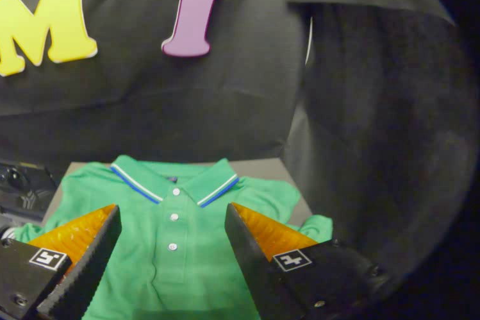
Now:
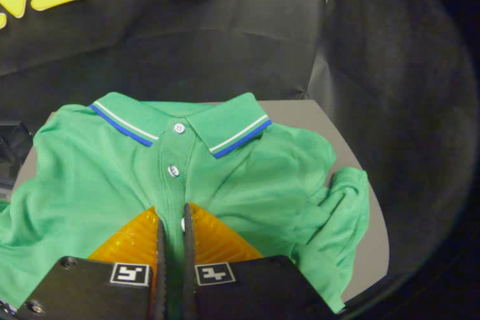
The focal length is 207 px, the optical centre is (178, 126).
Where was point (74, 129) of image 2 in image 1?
[96, 180]
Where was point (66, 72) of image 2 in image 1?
[75, 119]
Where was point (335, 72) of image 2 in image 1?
[314, 122]
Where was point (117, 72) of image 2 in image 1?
[121, 124]
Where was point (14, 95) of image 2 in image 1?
[25, 133]
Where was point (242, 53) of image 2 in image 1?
[230, 110]
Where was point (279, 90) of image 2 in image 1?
[261, 143]
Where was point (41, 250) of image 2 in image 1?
hidden
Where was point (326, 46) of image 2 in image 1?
[306, 98]
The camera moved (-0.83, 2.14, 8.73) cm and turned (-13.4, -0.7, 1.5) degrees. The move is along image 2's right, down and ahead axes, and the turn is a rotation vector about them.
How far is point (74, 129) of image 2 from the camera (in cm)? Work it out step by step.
In image 1: (96, 180)
Lens distortion: too large to triangulate
Depth ≈ 17.9 cm
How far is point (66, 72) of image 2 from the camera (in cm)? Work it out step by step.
In image 1: (75, 119)
Lens distortion: too large to triangulate
Depth ≈ 52.4 cm
